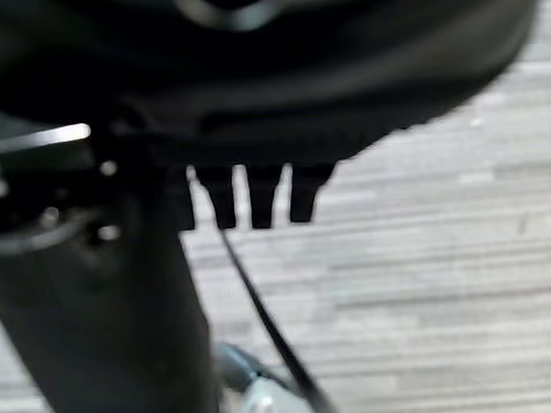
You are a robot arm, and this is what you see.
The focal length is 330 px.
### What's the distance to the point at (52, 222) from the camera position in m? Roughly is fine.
0.06 meters

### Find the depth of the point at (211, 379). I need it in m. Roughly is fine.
0.08 meters

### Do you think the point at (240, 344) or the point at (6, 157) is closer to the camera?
the point at (6, 157)

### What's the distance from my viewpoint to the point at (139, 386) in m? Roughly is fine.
0.07 meters

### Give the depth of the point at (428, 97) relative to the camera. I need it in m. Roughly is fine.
0.06 meters

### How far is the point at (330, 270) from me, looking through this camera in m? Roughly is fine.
0.59 meters

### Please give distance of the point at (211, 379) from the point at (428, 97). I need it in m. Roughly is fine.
0.08 meters

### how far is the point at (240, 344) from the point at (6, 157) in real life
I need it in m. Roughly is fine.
0.56 meters

